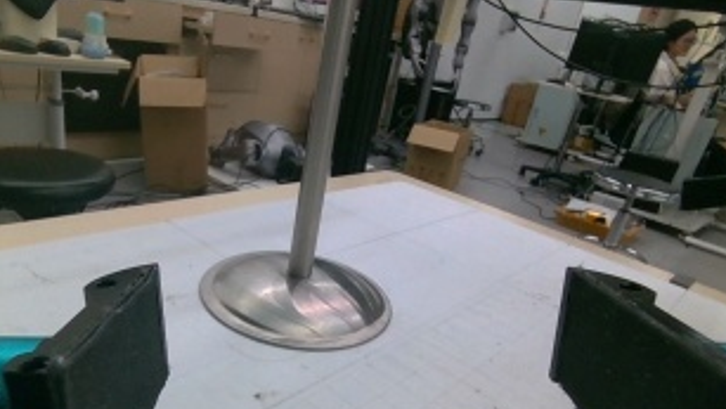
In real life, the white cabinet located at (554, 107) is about 484mm long.
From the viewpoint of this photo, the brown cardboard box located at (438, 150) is 2982mm away.
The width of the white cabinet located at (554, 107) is 293mm.
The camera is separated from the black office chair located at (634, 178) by 2018mm.
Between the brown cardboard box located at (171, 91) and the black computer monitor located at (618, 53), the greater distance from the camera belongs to the black computer monitor.
